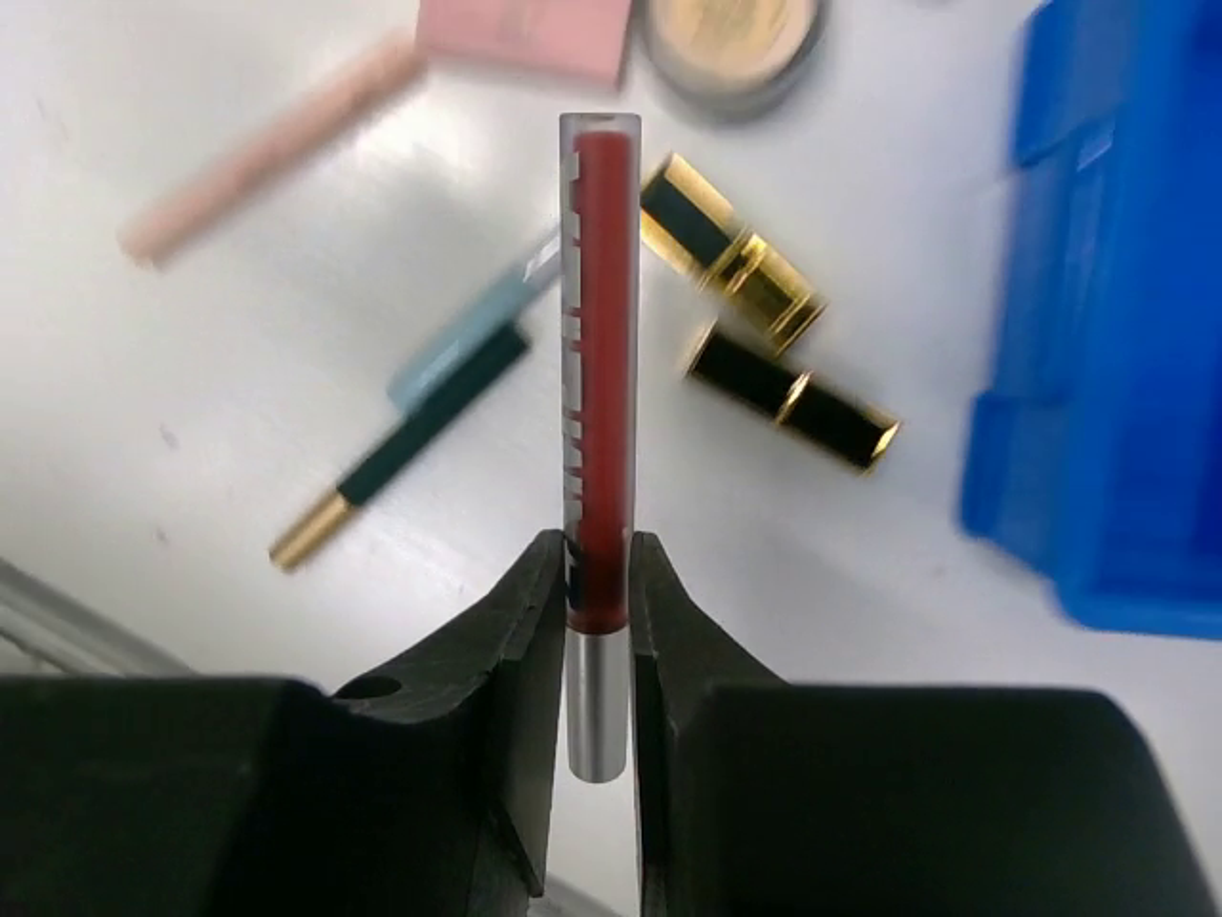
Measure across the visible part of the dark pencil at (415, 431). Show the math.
Actual span ≈ 13.0 cm
Edge pixels: (276, 565), (518, 334)
Apparent span = √((518 − 276)² + (565 − 334)²) = 335 px
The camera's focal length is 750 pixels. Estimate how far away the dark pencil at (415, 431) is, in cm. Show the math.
Distance from the camera = focal length × actual span / apparent span = 750 × 13.0 / 335 = 29.1 cm
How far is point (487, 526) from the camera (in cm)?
29.2
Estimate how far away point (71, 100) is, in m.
0.28
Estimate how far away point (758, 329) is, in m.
0.26
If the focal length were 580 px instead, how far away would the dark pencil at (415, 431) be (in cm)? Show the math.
Distance from the camera = focal length × actual span / apparent span = 580 × 13.0 / 335 = 22.5 cm
